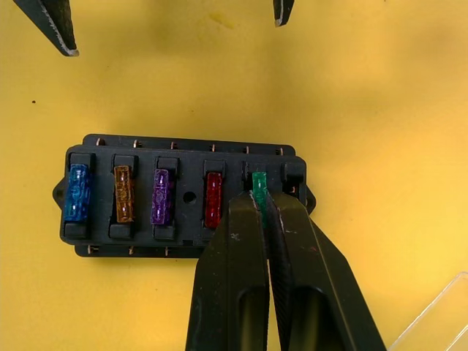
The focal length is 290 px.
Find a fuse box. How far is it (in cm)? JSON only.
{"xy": [135, 197], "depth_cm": 10.8}
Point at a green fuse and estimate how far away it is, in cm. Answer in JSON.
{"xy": [259, 177], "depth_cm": 10.8}
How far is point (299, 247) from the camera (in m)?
0.066
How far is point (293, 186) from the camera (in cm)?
11.5
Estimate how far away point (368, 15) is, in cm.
14.9
